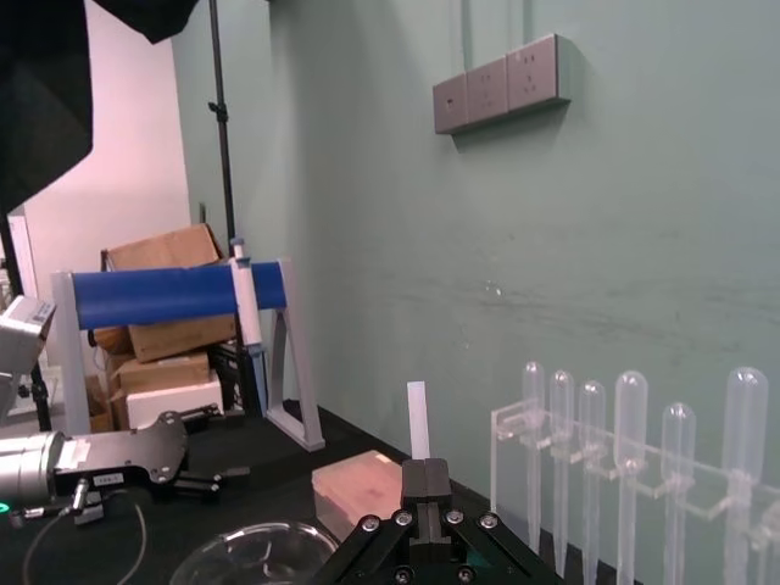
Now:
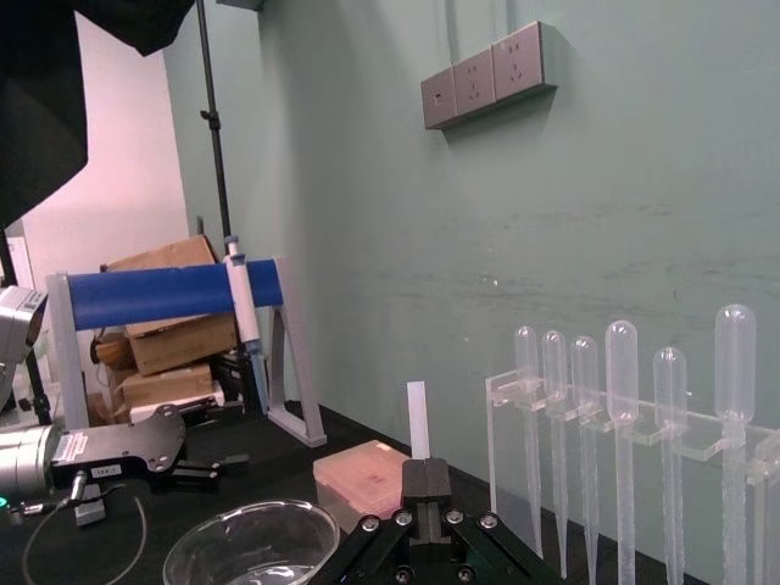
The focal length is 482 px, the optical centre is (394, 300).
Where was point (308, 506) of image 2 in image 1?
[312, 530]
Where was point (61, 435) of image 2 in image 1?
[64, 441]
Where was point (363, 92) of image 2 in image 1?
[374, 91]
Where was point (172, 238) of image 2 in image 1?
[173, 225]
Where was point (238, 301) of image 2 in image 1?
[242, 304]
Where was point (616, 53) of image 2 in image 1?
[632, 71]
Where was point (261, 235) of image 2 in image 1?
[264, 228]
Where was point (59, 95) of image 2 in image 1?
[65, 80]
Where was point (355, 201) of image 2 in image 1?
[360, 200]
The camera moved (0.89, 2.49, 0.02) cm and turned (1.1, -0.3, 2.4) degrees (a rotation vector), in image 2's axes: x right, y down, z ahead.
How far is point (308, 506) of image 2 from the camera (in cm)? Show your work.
Same point in image 1: (312, 530)
Lens distortion: small
With the camera's turn undone = (312, 530) rotated by (-1.1, 0.3, -2.4) degrees = (324, 544)
Parallax in y = 544 − 506 = 38 px
Pixels from centre = 544 − 300 = 244 px
Depth = (focal length × move down − pixels from centre × move ahead) ÷ parallax = (482 × 2.49 − 244 × 0.02) ÷ 38 = (1200.18 − 4.88) ÷ 38 = 1195.3 ÷ 38 = 31.5 cm
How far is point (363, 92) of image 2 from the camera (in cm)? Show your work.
Same point in image 1: (374, 91)
Lens distortion: small
With the camera's turn undone = (374, 91) rotated by (-1.1, 0.3, -2.4) degrees = (368, 103)
Parallax in y = 103 − 92 = 11 px
Pixels from centre = 103 − 300 = -197 px
Depth = (focal length × move down − pixels from centre × move ahead) ÷ parallax = (482 × 2.49 − (-197) × 0.02) ÷ 11 = (1200.18 − (-3.94)) ÷ 11 = 1204.12 ÷ 11 = 109.5 cm
